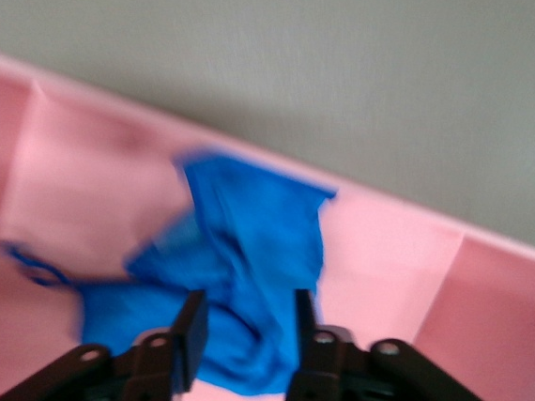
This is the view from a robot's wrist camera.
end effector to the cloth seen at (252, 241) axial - 0.037m
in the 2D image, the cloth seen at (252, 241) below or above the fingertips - above
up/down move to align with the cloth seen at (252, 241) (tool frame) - 0.020m up
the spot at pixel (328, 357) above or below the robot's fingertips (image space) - below
